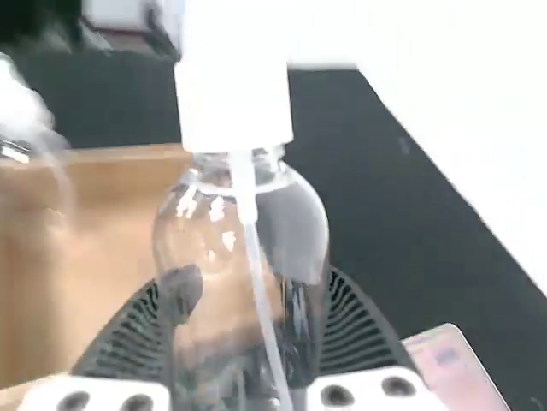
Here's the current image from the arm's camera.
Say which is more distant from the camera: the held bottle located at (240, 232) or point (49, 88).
Point (49, 88)
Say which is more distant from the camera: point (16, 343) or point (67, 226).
Point (67, 226)
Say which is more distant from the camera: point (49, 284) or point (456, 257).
Point (456, 257)
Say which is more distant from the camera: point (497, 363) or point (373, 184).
Point (373, 184)
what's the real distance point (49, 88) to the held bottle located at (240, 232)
Approx. 13.3 in
